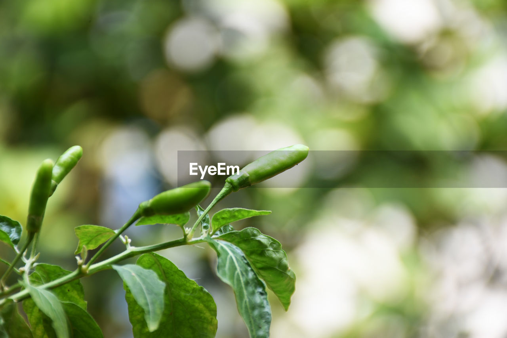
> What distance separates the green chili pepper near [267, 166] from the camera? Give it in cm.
22.5 centimeters
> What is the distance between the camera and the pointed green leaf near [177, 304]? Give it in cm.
23.5 centimeters
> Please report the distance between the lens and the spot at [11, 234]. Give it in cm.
23.2 centimeters
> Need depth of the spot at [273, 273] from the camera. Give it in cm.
23.5 centimeters
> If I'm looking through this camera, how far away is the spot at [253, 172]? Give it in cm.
22.7 centimeters
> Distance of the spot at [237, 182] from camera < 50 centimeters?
yep
